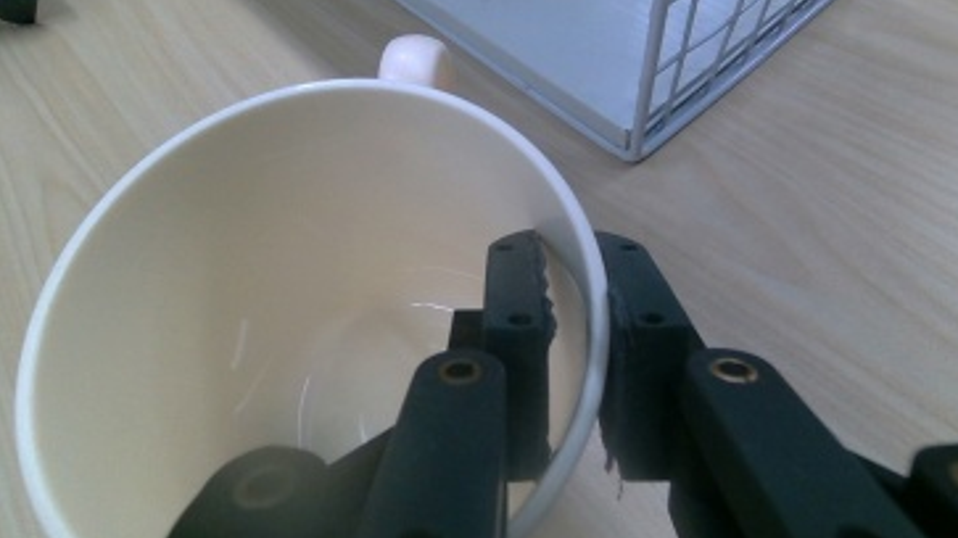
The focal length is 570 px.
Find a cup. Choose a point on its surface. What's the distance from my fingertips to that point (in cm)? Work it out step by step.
Where the fingertips would meet: at (556, 288), depth: about 11.2 cm
Cup: at (267, 267), depth: about 15.2 cm
Ahead = object depth - fingertip depth = 15.2 - 11.2 = 4.0 cm
Right of the fingertips: about -7.3 cm
Down from the fingertips: about -0.3 cm
Straight-line distance = sqrt(ahead^2 + right^2 + down^2) = sqrt(4.0^2 + (-7.3)^2 + (-0.3)^2) = 8.3 cm
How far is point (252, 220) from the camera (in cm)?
13.9
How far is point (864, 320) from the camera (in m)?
0.171
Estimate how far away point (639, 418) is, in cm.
7.9
